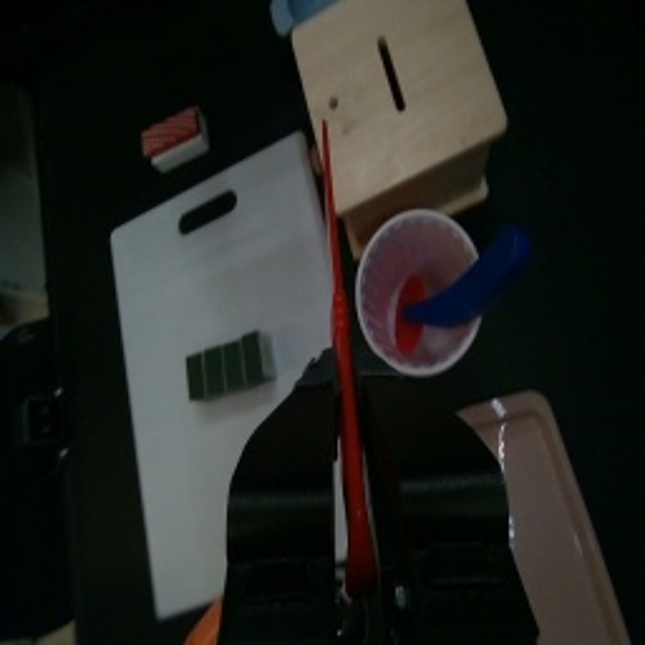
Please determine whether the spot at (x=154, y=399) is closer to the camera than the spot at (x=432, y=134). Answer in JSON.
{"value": false}
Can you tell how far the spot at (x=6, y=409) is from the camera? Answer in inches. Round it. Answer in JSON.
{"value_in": 20}
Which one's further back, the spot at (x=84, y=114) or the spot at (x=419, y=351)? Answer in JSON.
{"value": "spot at (x=84, y=114)"}
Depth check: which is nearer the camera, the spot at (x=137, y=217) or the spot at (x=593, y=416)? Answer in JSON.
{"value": "spot at (x=593, y=416)"}
